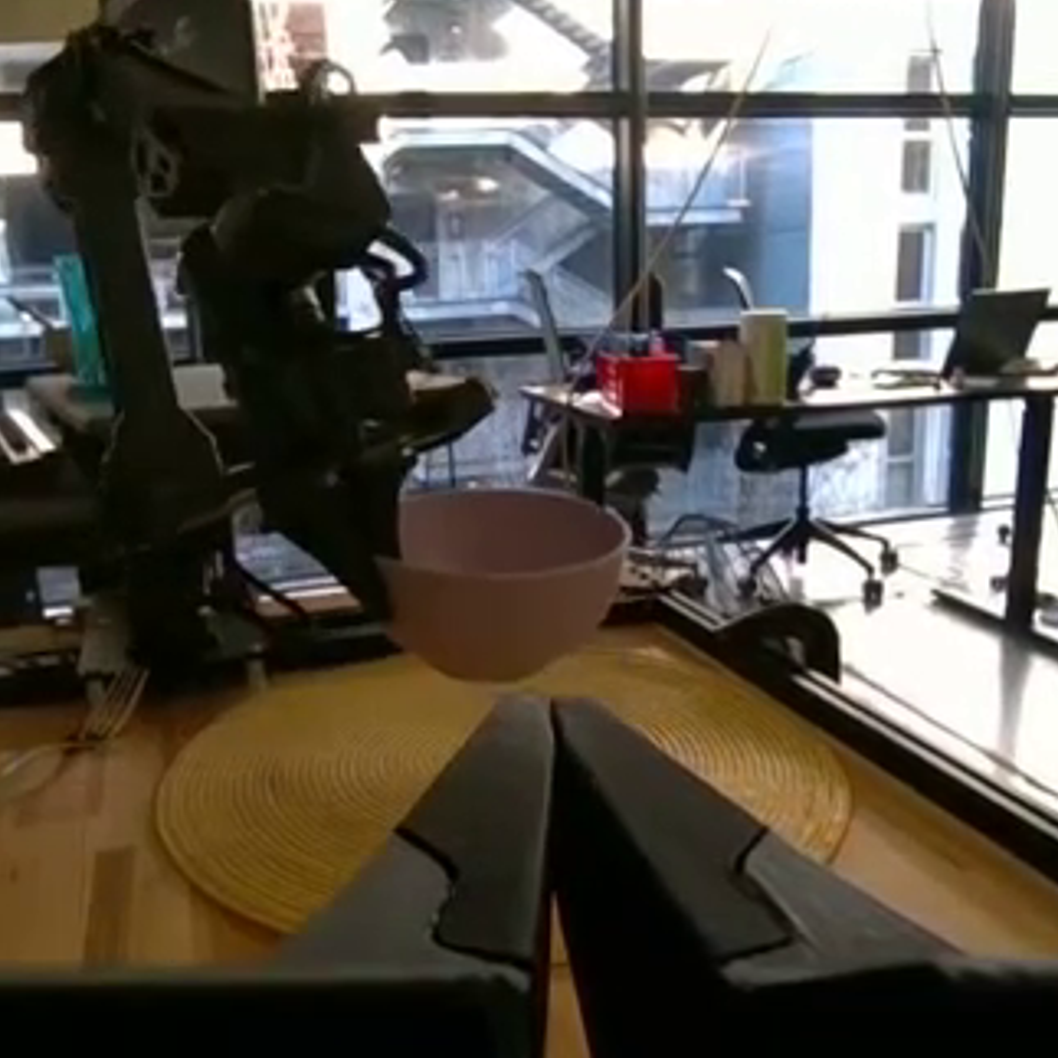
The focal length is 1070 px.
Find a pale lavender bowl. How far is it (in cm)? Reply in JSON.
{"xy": [499, 581], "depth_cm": 49.5}
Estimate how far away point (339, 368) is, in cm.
48.3
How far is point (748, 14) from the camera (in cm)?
349.5
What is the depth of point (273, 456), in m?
0.508
